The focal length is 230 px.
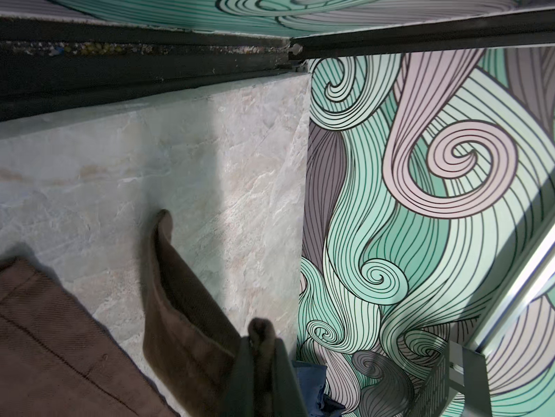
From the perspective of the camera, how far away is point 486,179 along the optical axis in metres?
0.398

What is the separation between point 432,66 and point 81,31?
1.422 ft

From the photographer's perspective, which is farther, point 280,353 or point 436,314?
point 436,314

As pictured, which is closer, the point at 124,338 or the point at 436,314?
the point at 124,338

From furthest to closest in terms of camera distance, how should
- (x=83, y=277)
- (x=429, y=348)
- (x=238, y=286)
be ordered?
(x=429, y=348) > (x=238, y=286) > (x=83, y=277)

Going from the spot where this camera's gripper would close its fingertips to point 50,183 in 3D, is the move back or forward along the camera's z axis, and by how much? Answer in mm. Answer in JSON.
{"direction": "forward", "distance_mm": 41}

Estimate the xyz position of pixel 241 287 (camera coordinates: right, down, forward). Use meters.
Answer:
(-0.061, 0.121, 0.374)

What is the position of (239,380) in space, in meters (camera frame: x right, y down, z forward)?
(-0.011, 0.048, 0.068)

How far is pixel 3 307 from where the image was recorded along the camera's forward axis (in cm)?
12.1

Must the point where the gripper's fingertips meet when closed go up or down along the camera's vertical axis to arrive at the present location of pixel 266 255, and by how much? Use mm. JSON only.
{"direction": "down", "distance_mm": 29}

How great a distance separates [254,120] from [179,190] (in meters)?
0.139

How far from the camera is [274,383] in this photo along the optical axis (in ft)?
0.229

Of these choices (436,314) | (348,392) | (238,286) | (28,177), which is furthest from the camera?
(348,392)

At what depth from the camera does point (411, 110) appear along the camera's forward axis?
406 millimetres

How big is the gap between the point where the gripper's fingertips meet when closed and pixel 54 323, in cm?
15.4

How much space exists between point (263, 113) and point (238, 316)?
306 millimetres

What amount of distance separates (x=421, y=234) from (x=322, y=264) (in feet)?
0.803

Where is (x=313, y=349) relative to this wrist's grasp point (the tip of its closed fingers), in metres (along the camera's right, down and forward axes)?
(0.132, 0.408, 0.729)

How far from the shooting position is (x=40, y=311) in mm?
136

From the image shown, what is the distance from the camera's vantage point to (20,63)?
14.4cm

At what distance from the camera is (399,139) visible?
43.2cm

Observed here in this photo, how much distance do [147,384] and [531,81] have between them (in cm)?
57.4

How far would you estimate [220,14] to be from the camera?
195 mm

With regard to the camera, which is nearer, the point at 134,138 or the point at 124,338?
the point at 134,138

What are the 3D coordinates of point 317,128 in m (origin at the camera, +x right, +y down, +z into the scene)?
(0.079, -0.151, 0.489)

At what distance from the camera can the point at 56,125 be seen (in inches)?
5.15

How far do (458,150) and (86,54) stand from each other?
0.493 metres
